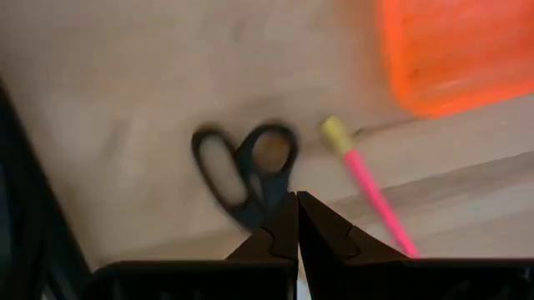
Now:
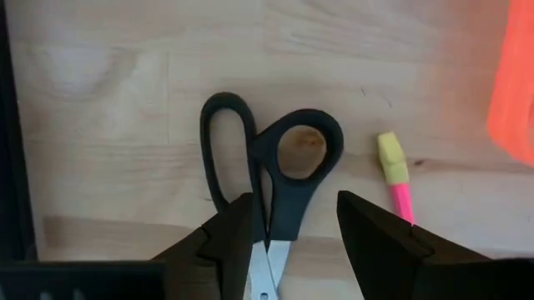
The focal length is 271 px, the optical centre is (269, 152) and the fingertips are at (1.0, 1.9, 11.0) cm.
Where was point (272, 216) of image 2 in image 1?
[266, 204]
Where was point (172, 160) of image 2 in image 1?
[180, 187]
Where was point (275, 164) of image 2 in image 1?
[256, 167]
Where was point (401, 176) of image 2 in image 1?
[346, 147]
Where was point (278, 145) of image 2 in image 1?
[252, 153]
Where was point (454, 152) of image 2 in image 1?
[380, 116]
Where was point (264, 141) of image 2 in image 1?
[243, 152]
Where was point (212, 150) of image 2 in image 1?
[207, 171]
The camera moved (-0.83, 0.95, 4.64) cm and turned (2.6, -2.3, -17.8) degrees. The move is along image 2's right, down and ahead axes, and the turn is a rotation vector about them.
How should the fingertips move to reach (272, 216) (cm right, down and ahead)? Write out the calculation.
In image 1: (266, 204)
Lens distortion: small
Corrected for the turn = (266, 204) rotated by (-2.6, 2.3, 17.8) degrees = (259, 215)
Parallax in x = 259 - 272 = -13 px
Pixels from centre = 259 - 269 = -10 px
Depth = (focal length * move right - pixels from centre * move ahead) / parallax = (271 * (-0.83) - (-10) * 4.64) / (-13) = (-224.93 - (-46.4)) / (-13) = -178.53 / (-13) = 13.7 cm
Right of the camera = (x - centre x) * depth / focal length = (272 - 269) * 13.7 / 271 = 0.2 cm
Down from the camera = (y - centre y) * depth / focal length = (216 - 152) * 13.7 / 271 = 3.2 cm
Offset = (right, down, depth) - fingertips = (0.2, 3.2, 13.7) - (1.0, 1.9, 11.0) = (-0.8, 1.3, 2.7) cm
Between the fingers? no
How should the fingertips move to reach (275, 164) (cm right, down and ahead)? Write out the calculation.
In image 1: (256, 167)
Lens distortion: small
Corrected for the turn = (256, 167) rotated by (-2.6, 2.3, 17.8) degrees = (261, 176)
Parallax in x = 261 - 275 = -14 px
Pixels from centre = 261 - 269 = -8 px
Depth = (focal length * move right - pixels from centre * move ahead) / parallax = (271 * (-0.83) - (-8) * 4.64) / (-14) = (-224.93 - (-37.12)) / (-14) = -187.81 / (-14) = 13.4 cm
Right of the camera = (x - centre x) * depth / focal length = (275 - 269) * 13.4 / 271 = 0.3 cm
Down from the camera = (y - centre y) * depth / focal length = (164 - 152) * 13.4 / 271 = 0.6 cm
Offset = (right, down, depth) - fingertips = (0.3, 0.6, 13.4) - (1.0, 1.9, 11.0) = (-0.7, -1.3, 2.4) cm
Between the fingers? no
